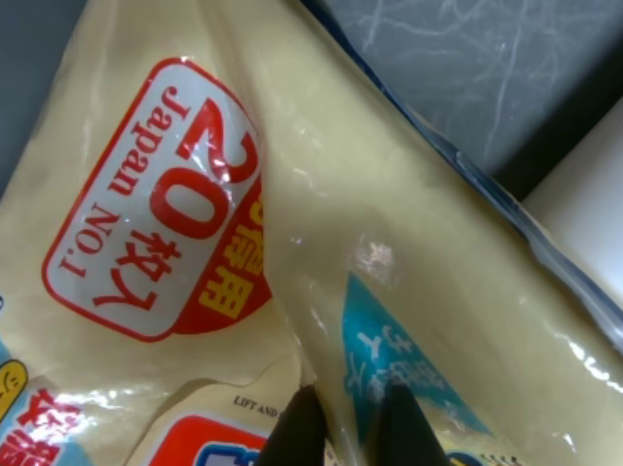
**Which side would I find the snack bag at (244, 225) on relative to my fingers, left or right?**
left

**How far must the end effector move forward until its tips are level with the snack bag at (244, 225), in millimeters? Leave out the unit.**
21

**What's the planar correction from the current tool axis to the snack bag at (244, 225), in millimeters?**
left: 17, up: 27

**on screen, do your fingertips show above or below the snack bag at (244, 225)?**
below

